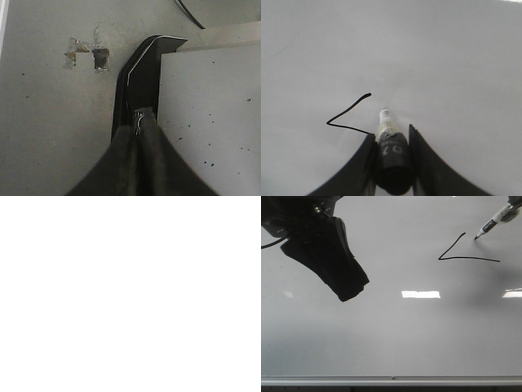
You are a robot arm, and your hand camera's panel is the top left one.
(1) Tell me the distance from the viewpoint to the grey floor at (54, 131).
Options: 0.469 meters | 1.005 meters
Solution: 1.005 meters
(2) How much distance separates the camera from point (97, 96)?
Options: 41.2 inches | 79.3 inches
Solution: 41.2 inches
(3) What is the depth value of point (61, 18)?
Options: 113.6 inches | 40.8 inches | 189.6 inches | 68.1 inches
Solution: 40.8 inches
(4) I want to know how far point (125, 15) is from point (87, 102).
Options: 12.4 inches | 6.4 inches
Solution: 12.4 inches
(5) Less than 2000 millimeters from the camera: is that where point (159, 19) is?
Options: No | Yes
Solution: Yes
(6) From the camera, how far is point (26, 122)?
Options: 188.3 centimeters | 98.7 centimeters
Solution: 98.7 centimeters
